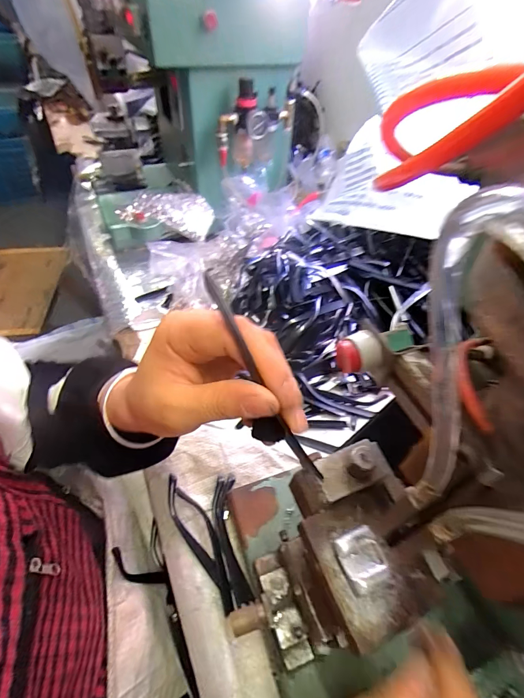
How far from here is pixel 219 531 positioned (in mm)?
412

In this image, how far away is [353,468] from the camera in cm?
26.4

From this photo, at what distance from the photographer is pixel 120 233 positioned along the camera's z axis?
725 millimetres

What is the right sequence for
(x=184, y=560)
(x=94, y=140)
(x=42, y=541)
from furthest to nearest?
1. (x=94, y=140)
2. (x=184, y=560)
3. (x=42, y=541)

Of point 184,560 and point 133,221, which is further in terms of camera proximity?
point 133,221

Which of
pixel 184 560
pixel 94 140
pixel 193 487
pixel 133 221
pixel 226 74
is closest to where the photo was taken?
pixel 184 560

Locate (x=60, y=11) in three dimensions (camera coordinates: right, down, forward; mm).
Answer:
(-593, -995, 1025)

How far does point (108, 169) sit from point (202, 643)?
3.105 ft

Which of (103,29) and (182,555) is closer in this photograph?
(182,555)

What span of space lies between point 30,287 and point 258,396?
3.914 ft

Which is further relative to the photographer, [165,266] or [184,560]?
[165,266]

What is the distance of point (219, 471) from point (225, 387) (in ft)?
1.000

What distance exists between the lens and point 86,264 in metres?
1.152

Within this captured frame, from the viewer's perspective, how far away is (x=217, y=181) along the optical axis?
0.767m

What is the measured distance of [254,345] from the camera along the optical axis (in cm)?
17.5

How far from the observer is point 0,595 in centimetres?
22.1

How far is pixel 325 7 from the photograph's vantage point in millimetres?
934

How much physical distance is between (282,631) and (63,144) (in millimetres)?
1400

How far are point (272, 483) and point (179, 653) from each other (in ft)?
0.758

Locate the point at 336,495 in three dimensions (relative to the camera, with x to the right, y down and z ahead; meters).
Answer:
(0.054, 0.106, 0.251)

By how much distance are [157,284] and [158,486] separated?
0.423m

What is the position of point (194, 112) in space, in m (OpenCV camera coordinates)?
(-0.131, -0.461, 0.675)

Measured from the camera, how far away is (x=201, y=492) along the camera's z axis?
17.17 inches
